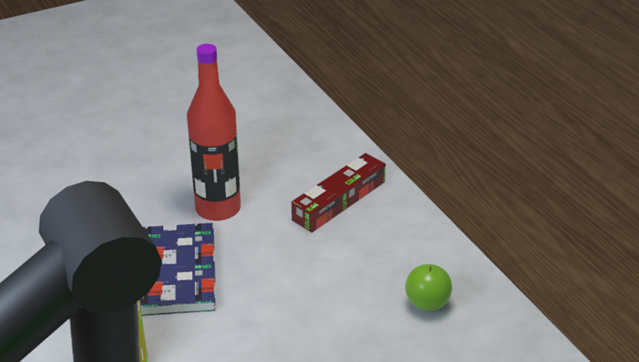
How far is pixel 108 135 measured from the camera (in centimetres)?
185.0

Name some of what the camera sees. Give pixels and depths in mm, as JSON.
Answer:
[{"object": "box", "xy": [337, 192], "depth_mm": 1653}]

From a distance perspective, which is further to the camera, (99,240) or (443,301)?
(443,301)

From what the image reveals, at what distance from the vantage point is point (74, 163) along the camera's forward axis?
1783 millimetres

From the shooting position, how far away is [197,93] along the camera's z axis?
5.061 ft

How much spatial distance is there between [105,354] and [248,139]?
87.0cm

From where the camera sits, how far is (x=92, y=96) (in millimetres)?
1950

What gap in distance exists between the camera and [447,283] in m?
1.471

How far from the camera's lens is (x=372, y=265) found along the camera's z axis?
1577mm

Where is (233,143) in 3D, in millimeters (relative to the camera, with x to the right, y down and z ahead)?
(-135, -58, 1589)

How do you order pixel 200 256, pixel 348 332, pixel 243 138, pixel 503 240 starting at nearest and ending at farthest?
1. pixel 348 332
2. pixel 200 256
3. pixel 243 138
4. pixel 503 240

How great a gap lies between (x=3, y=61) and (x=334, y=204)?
32.37 inches

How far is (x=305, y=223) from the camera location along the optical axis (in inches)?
64.45

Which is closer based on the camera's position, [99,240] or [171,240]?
[99,240]

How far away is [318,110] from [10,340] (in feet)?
3.545

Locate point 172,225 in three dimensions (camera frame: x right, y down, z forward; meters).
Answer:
(-0.234, 0.070, 1.624)

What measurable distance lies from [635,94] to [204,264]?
7.691 feet

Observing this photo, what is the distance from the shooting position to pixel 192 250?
1.575m
